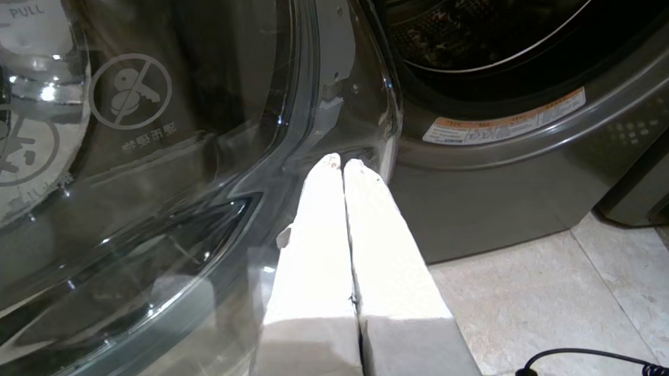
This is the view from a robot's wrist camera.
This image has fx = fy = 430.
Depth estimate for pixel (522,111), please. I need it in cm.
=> Roughly 63.3 cm.
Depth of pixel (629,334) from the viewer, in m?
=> It's roughly 0.805 m from the lens.
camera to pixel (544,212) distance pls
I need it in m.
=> Approximately 0.822 m.
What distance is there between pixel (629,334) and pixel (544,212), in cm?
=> I'd say 26.0 cm.
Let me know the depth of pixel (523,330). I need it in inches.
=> 31.1 in, roughly.
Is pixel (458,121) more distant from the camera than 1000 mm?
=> nope
